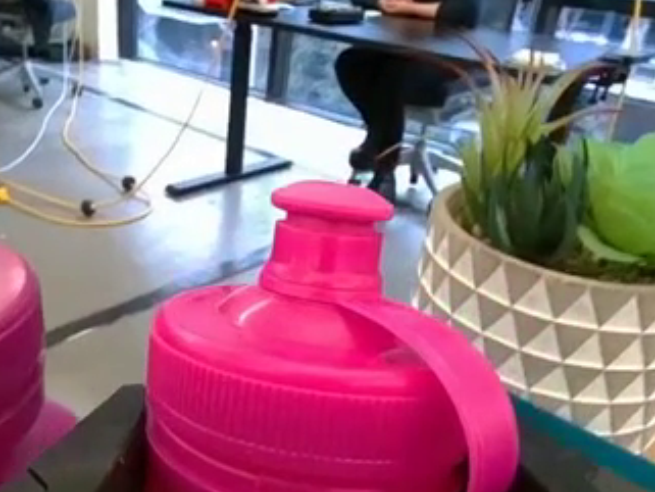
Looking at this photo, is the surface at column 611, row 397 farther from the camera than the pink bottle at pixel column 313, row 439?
yes

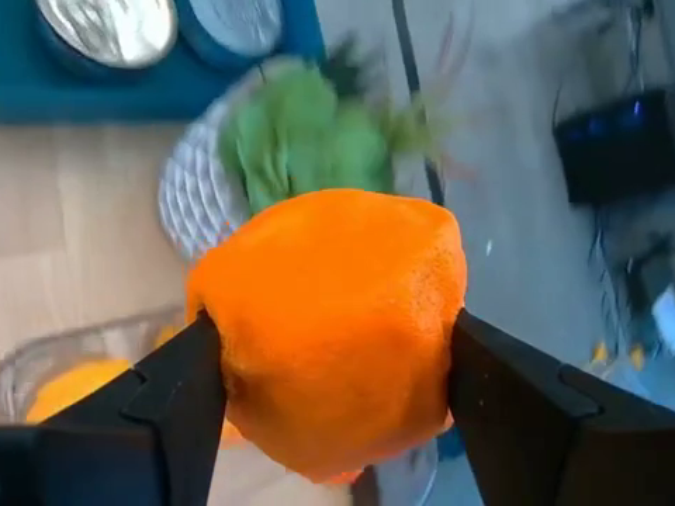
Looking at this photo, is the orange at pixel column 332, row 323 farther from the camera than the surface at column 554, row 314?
no

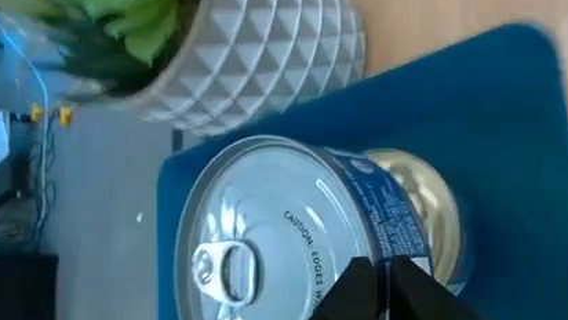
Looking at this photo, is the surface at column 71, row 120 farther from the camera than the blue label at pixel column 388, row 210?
yes

